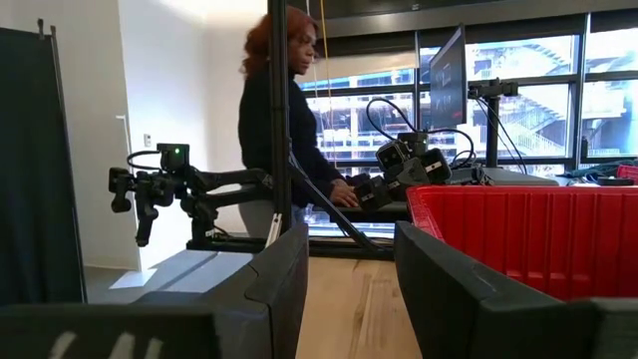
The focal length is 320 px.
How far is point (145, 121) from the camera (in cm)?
237.4
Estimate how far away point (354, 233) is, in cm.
78.3
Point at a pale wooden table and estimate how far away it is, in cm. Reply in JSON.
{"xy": [348, 309], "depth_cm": 53.9}
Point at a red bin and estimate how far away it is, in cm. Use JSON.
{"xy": [518, 234], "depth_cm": 51.6}
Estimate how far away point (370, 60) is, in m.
3.185
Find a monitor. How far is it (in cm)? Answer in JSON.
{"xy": [450, 74], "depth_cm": 112.8}
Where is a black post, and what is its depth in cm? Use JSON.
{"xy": [277, 60], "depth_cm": 72.4}
